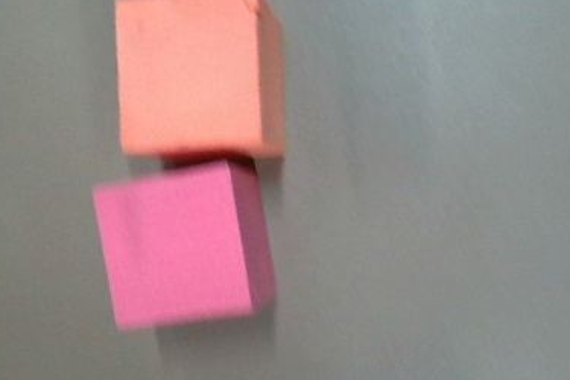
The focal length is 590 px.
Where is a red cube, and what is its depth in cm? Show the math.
Pixel: (183, 245)
Opposite edges: (106, 261), (264, 232)
Span in pixels = √((264 - 106)² + (261 - 232)²) = 161 px
Physical span ≈ 7.2 cm
Distance = focal length × physical span / span in pixels = 590 × 7.2 / 161 = 26.4 cm
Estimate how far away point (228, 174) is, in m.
0.237
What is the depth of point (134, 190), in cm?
24.5
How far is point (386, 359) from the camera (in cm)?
29.2
